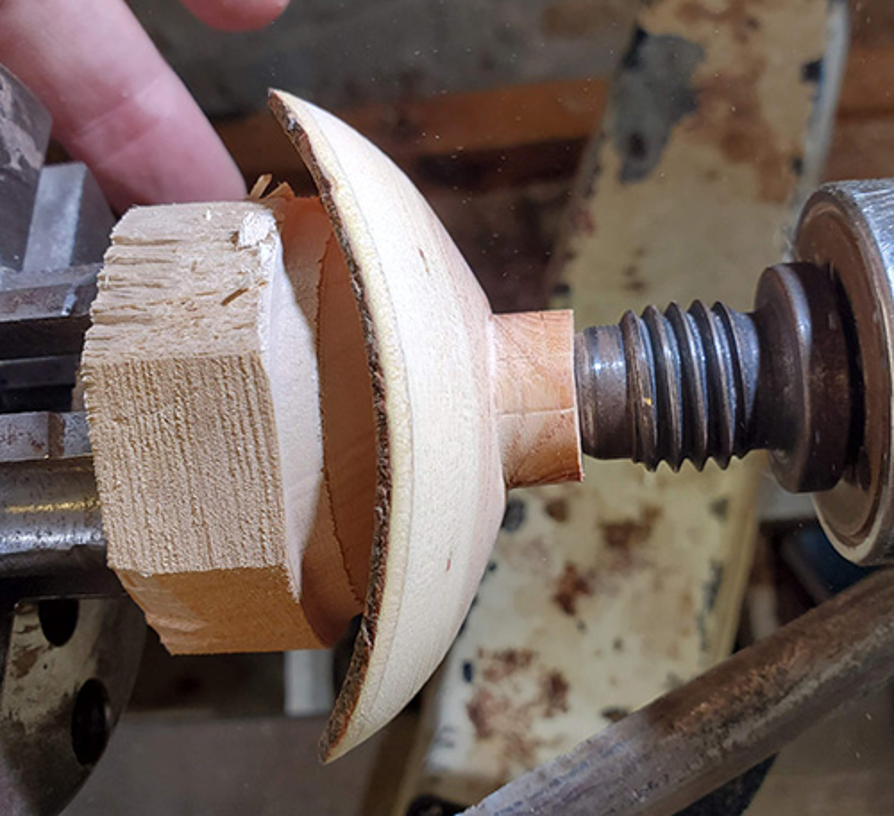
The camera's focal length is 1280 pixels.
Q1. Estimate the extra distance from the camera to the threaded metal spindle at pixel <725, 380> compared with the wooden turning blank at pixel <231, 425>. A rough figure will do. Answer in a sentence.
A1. With the wooden turning blank at pixel <231, 425> set to zero depth, the threaded metal spindle at pixel <725, 380> sits at 1 inch.

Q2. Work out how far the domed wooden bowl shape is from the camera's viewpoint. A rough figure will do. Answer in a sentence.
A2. The camera is separated from the domed wooden bowl shape by 6 inches.

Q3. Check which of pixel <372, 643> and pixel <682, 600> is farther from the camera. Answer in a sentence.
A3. When pixel <372, 643> and pixel <682, 600> are compared by camera distance, the farther is pixel <682, 600>.

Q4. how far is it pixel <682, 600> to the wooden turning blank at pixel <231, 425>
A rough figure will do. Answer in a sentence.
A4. The wooden turning blank at pixel <231, 425> lies at a distance from pixel <682, 600> of about 4 inches.

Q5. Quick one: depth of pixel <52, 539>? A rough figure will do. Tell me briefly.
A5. The depth of pixel <52, 539> is 6 inches.

